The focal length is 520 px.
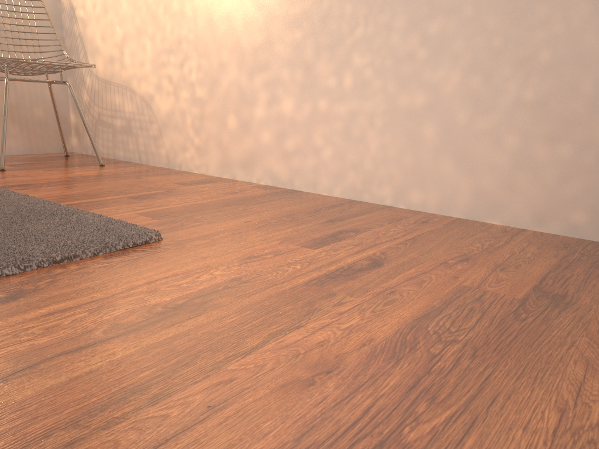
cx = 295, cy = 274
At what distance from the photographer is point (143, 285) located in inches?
39.5

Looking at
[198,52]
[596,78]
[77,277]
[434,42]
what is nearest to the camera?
[77,277]

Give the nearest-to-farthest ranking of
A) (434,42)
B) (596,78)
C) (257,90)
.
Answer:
1. (596,78)
2. (434,42)
3. (257,90)

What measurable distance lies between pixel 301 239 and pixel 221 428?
86 cm

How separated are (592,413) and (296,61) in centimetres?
174

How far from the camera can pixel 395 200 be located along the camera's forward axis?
6.25ft

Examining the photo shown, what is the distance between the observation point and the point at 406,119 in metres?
1.81

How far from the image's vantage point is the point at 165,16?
237cm

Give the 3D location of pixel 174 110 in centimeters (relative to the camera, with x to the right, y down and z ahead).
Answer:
(-58, -79, 248)

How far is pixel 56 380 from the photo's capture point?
0.66m

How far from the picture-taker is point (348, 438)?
1.89 feet

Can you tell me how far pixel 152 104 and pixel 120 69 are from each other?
0.29 metres

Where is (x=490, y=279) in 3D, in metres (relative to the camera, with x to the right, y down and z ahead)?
(0.43, 0.01, 1.15)

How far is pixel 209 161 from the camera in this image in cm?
242

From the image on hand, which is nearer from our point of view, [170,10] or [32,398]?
[32,398]

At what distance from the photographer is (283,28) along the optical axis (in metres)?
2.02

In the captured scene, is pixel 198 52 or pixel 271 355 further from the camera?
pixel 198 52

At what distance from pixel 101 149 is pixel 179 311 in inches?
91.1

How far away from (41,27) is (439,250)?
2.55 m

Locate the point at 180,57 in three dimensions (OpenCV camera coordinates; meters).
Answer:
(-0.53, -1.00, 2.37)

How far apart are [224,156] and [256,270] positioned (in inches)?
53.6

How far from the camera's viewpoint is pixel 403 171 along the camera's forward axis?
1.86m
